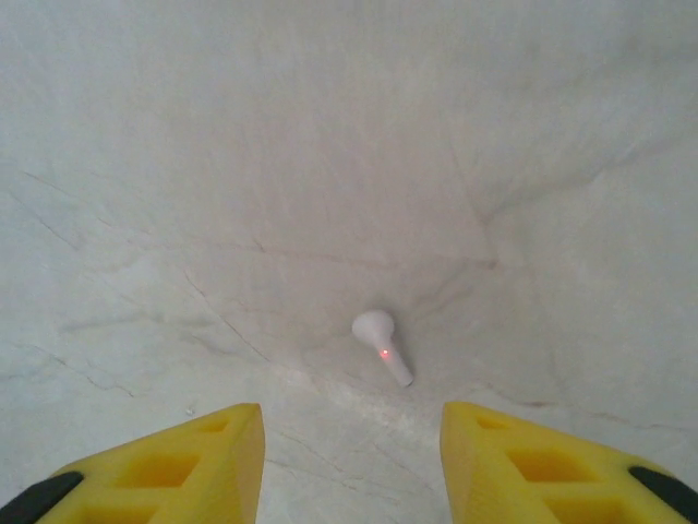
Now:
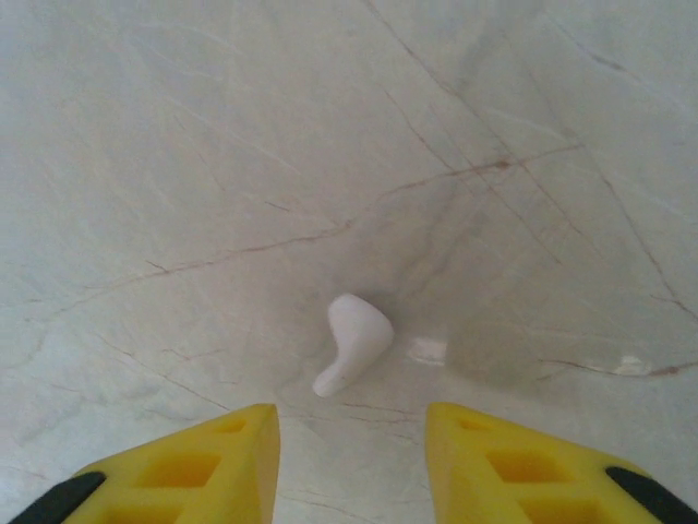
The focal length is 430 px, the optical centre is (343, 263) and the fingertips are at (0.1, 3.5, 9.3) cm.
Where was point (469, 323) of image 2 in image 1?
[442, 345]
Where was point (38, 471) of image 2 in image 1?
[64, 357]
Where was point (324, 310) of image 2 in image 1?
[359, 311]
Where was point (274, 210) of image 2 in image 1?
[355, 240]
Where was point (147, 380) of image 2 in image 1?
[205, 315]
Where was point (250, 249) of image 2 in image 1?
[329, 256]
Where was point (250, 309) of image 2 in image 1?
[310, 292]
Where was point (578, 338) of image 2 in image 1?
[499, 372]
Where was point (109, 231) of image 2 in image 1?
[234, 209]
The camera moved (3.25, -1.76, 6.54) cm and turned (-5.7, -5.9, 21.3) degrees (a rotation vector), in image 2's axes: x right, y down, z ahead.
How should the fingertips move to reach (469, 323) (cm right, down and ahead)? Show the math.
Match in image 1: (442, 345)
Lens distortion: small
With the camera's turn undone = (442, 345) rotated by (5.7, 5.9, -21.3) degrees = (504, 254)
Parallax in y = 254 - 323 = -69 px
Pixels from centre = 254 - 263 = -9 px
Depth = (focal length * move down - pixels from centre * move ahead) / parallax = (430 * (-1.76) - (-9) * 6.54) / (-69) = (-756.8 - (-58.86)) / (-69) = -697.94 / (-69) = 10.1 cm
Right of the camera = (x - centre x) * depth / focal length = (469 - 343) * 10.1 / 430 = 3.0 cm
Down from the camera = (y - centre y) * depth / focal length = (323 - 263) * 10.1 / 430 = 1.4 cm
From the fingertips = (right, down, depth) - fingertips = (3.0, 1.4, 10.1) - (0.1, 3.5, 9.3) = (2.9, -2.1, 0.8) cm
Is that point where the fingertips would close? no
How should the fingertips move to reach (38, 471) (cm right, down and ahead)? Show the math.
Match in image 1: (64, 357)
Lens distortion: small
With the camera's turn undone = (64, 357) rotated by (5.7, 5.9, -21.3) degrees = (169, 389)
Parallax in x = 169 - 38 = 131 px
Pixels from centre = 169 - 343 = -174 px
Depth = (focal length * move right - pixels from centre * move ahead) / parallax = (430 * 3.25 - (-174) * 6.54) / 131 = (1397.5 - (-1137.96)) / 131 = 2535.46 / 131 = 19.4 cm
Right of the camera ~ -13.9 cm
Down from the camera ~ 9.5 cm
From the fingertips = (right, down, depth) - fingertips = (-13.9, 9.5, 19.4) - (0.1, 3.5, 9.3) = (-14.0, 6.0, 10.1) cm
Is that point where the fingertips would close? no
